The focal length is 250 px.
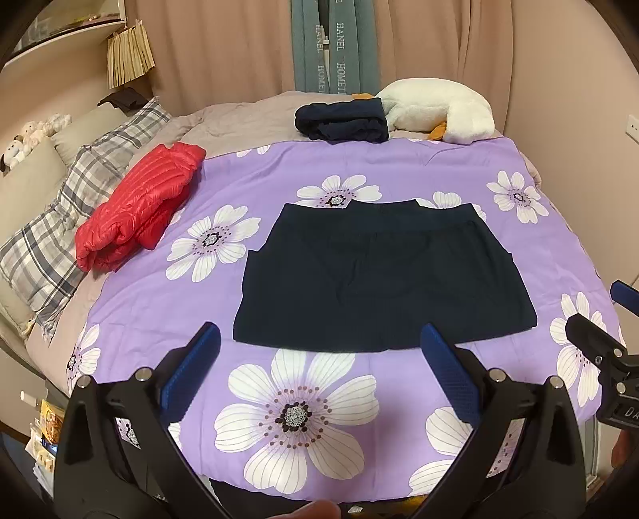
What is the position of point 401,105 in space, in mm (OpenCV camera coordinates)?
(297, -536, 735)

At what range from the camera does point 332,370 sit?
34.5 cm

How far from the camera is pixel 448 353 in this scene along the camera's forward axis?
8.0 centimetres

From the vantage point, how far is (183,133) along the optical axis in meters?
0.978

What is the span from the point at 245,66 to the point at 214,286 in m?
1.319

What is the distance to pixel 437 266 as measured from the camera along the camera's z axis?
16.82 inches

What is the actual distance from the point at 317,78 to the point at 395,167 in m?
0.863

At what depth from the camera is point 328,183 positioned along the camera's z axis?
69.7 cm

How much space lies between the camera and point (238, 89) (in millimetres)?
1189

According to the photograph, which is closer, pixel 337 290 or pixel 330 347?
pixel 330 347

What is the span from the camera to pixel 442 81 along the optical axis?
0.678m

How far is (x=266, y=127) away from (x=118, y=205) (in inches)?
26.38

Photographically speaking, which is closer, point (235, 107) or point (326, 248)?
point (326, 248)

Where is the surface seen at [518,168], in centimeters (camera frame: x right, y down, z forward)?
(72.6, -31.2, 63.9)

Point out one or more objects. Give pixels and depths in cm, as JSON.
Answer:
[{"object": "quilt", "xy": [359, 399], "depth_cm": 30.9}, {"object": "garment", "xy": [379, 279], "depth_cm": 44.1}]

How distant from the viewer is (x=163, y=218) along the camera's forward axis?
62.4 centimetres

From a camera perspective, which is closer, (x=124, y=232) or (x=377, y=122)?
(x=124, y=232)

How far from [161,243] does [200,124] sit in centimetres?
82.0
